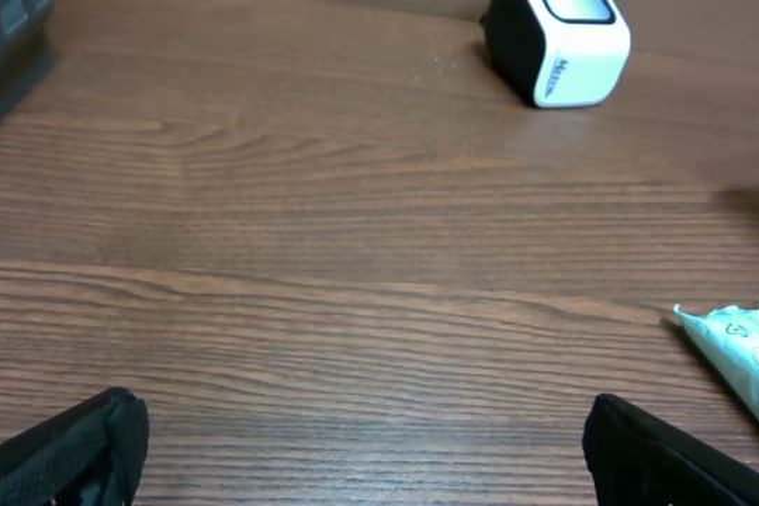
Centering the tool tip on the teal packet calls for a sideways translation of 19.0 cm right.
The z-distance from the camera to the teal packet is 21.9 cm.
